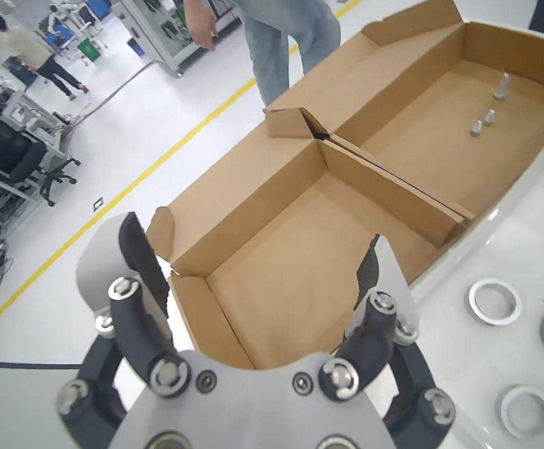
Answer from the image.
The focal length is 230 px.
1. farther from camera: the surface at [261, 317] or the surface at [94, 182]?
The surface at [94, 182].
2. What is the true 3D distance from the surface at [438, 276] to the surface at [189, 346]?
~0.369 metres.
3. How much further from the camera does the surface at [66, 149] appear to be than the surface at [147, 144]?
~0.674 metres.
